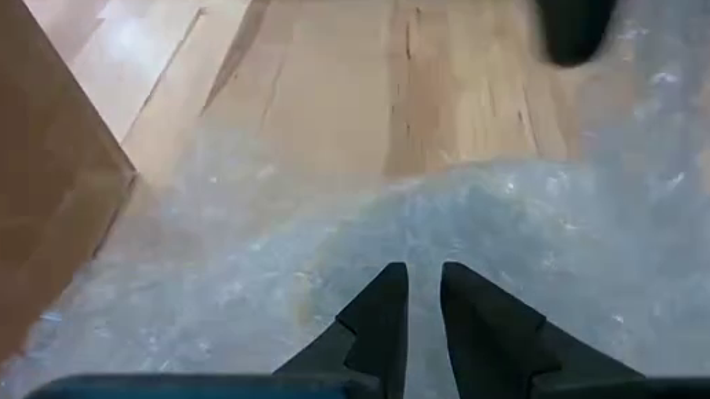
Depth-wise, the spot at pixel <52, 266> exceeds the spot at pixel <344, 330> by 163mm.
The range from the camera to the spot at pixel <157, 182> is 297mm.
The estimated depth of the spot at pixel <14, 268> from the camera is 208mm.
